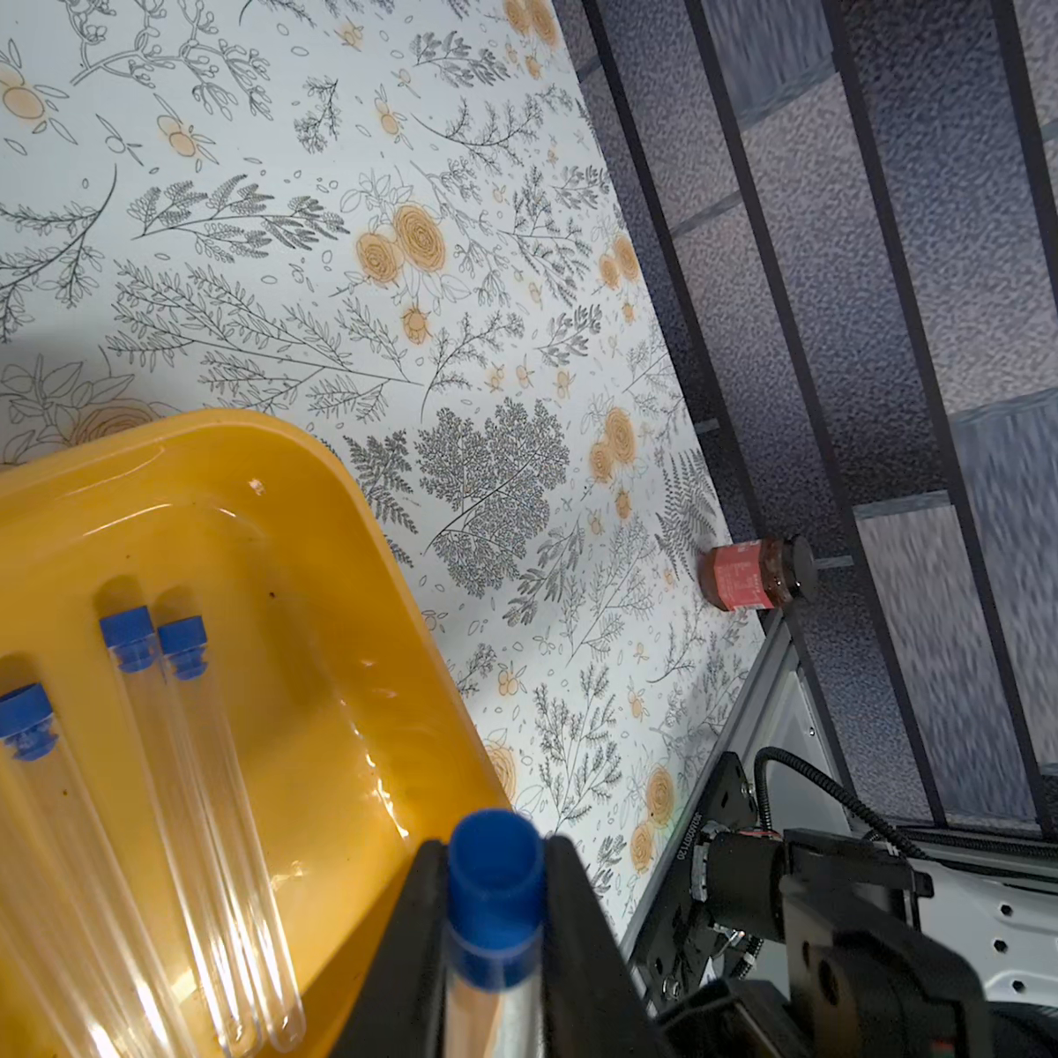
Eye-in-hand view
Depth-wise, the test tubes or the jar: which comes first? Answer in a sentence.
Between the jar and the test tubes, the nearer to the camera turns out to be the test tubes.

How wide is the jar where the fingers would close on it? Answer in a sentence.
The width across the jar works out to 6 centimeters.

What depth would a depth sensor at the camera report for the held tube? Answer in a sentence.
The camera depth at the held tube is 8 centimeters.

